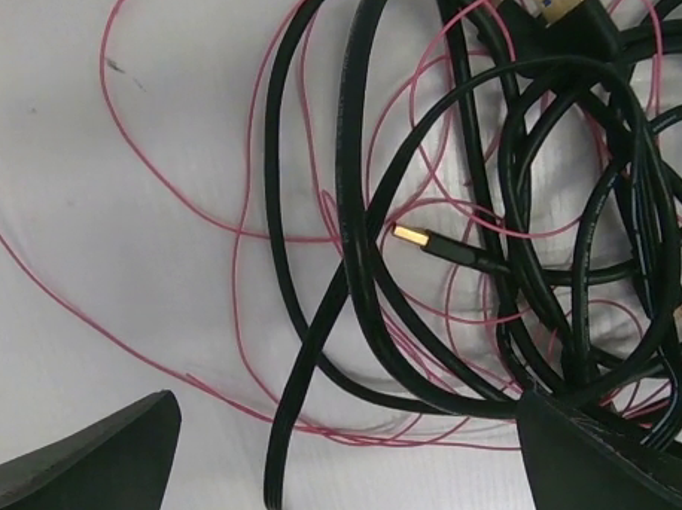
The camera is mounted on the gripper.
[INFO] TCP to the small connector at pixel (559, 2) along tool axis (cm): 10.1
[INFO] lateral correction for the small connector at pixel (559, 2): right
